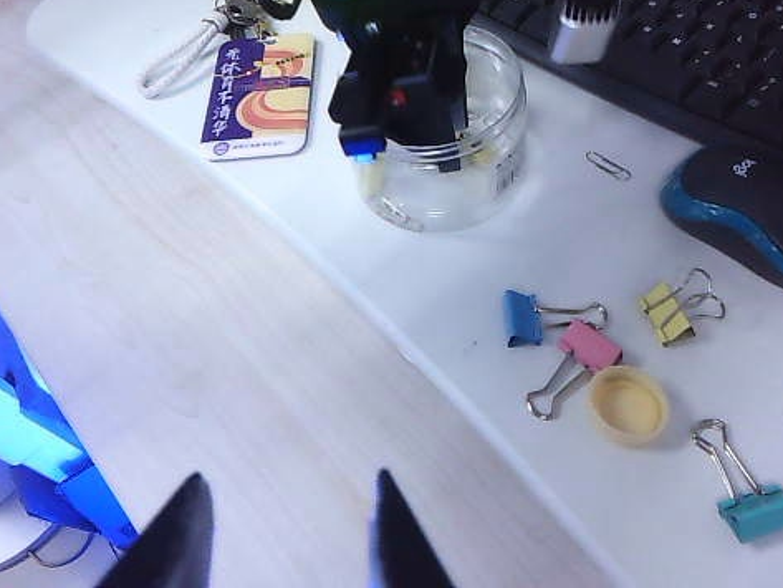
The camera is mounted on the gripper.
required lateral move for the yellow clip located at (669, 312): right
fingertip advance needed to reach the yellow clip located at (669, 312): 210 mm
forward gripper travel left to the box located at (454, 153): 252 mm
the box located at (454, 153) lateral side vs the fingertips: right
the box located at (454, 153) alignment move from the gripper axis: right 45 mm, down 91 mm
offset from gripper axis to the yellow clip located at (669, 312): right 145 mm, down 151 mm
